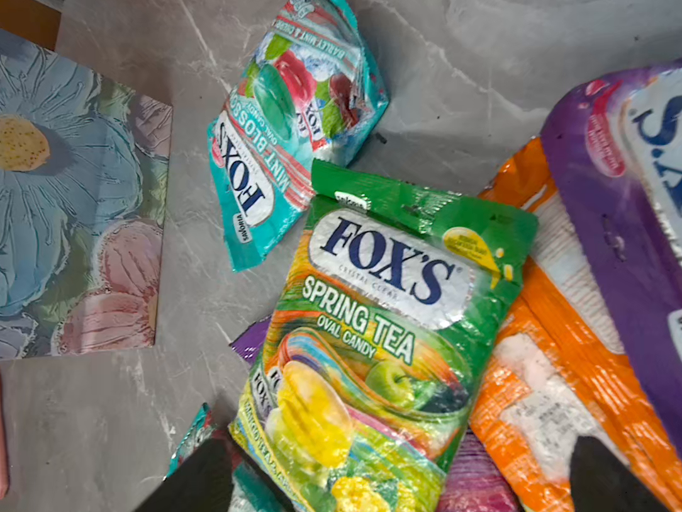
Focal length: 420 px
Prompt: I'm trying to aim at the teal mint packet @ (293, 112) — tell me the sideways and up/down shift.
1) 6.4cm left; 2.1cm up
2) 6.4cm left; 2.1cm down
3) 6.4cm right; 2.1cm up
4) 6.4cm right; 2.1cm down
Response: 1

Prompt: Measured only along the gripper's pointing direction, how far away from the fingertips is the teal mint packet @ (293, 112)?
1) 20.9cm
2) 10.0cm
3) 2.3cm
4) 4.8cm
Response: 1

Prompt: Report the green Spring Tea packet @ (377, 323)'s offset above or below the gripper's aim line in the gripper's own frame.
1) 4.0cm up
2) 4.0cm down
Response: 2

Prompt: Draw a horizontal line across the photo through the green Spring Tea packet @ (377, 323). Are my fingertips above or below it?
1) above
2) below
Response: 2

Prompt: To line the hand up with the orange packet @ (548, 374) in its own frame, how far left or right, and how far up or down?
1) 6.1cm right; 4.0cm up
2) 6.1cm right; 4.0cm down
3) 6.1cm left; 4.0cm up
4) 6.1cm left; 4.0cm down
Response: 2

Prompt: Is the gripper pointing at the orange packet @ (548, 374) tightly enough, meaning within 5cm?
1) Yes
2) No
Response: 2

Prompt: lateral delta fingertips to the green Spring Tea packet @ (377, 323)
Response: 0.7cm left

